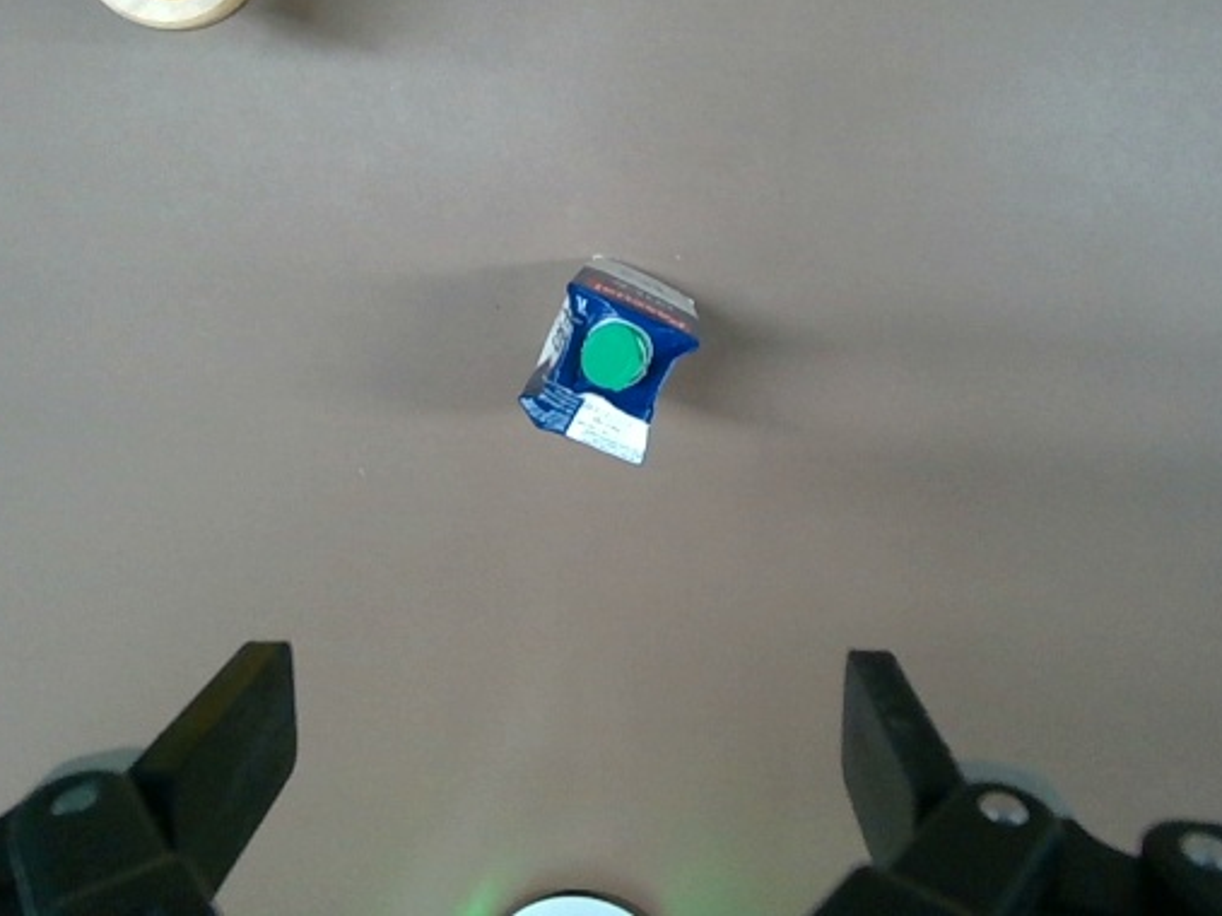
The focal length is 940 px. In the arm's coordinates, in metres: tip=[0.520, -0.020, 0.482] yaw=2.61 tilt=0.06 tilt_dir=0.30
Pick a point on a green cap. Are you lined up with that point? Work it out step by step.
Green cap: pixel (613, 360)
Going straight down, the gripper lands at: (631, 398)
Offset right in the image ≈ -0.007 m
Offset up in the image ≈ 0.020 m
Image right, in the arm's axes = (cos(yaw), sin(yaw)) = (cos(2.61), sin(2.61)) = (-0.862, 0.507)
Image up, in the arm's axes = (-sin(yaw), cos(yaw)) = (-0.507, -0.862)
Move = offset right · image right + offset up · image up = -0.007 · (-0.862, 0.507) + 0.020 · (-0.507, -0.862) = (-0.004, -0.021) m
Goal = tip + move = (0.520, -0.020) + (-0.004, -0.021) = (0.516, -0.041) m
Length of the move = √((-0.004)² + (-0.021)²) = 0.021 m
Lined up (within 0.02 m)? 0.021 ≥ 0.02, so no
